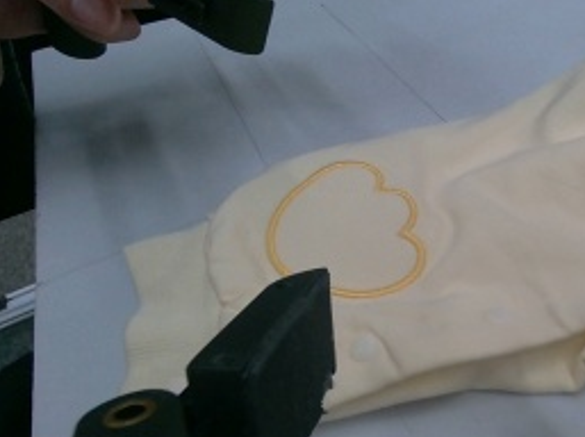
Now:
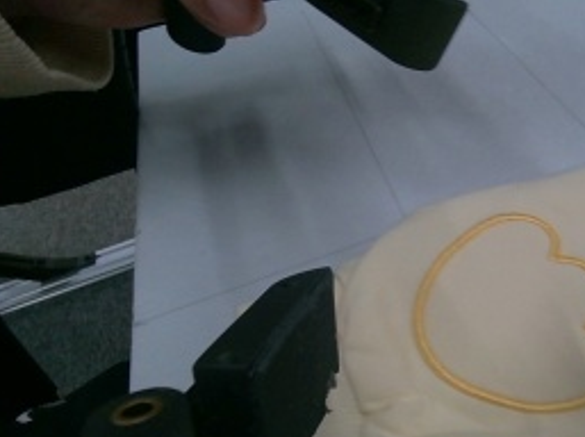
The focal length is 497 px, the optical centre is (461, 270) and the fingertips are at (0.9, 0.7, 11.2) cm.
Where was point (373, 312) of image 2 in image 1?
[232, 237]
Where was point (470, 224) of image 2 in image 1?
[311, 171]
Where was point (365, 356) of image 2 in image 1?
[223, 264]
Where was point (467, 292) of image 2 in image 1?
[308, 219]
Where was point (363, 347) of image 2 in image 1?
[221, 258]
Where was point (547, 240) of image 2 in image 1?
[373, 178]
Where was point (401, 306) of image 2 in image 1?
[255, 231]
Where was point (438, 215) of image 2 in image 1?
[286, 168]
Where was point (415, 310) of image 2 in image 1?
[267, 235]
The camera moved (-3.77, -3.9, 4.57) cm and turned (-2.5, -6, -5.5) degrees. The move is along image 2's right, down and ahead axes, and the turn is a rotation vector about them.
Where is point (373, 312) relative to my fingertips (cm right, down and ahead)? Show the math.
Same point in image 1: (232, 237)
Lens distortion: small
Without the rotation = (232, 237) rotated by (2.5, 6, 5.5) degrees = (296, 198)
Parallax in y = 198 - 312 = -114 px
Pixels from centre = 198 - 270 = -72 px
Depth = (focal length * move down - pixels from centre * move ahead) / parallax = (497 * (-3.9) - (-72) * 4.57) / (-114) = (-1938.3 - (-329.04)) / (-114) = -1609.26 / (-114) = 14.1 cm
Right of the camera = (x - centre x) * depth / focal length = (373 - 461) * 14.1 / 497 = -2.5 cm
Down from the camera = (y - centre y) * depth / focal length = (312 - 270) * 14.1 / 497 = 1.2 cm
Offset = (right, down, depth) - fingertips = (-2.5, 1.2, 14.1) - (0.9, 0.7, 11.2) = (-3.4, 0.5, 2.9) cm
Between the fingers? no
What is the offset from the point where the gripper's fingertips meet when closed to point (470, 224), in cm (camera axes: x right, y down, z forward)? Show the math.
Same point in image 1: (311, 171)
Lens distortion: small
Without the rotation = (311, 171) rotated by (2.5, 6, 5.5) degrees = (376, 140)
Parallax in x = 376 - 470 = -94 px
Pixels from centre = 376 - 461 = -85 px
Depth = (focal length * move right - pixels from centre * move ahead) / parallax = (497 * (-3.77) - (-85) * 4.57) / (-94) = (-1873.69 - (-388.45)) / (-94) = -1485.24 / (-94) = 15.8 cm
Right of the camera = (x - centre x) * depth / focal length = (470 - 461) * 15.8 / 497 = 0.3 cm
Down from the camera = (y - centre y) * depth / focal length = (224 - 270) * 15.8 / 497 = -1.5 cm
Offset = (right, down, depth) - fingertips = (0.3, -1.5, 15.8) - (0.9, 0.7, 11.2) = (-0.6, -2.2, 4.6) cm
Between the fingers? no
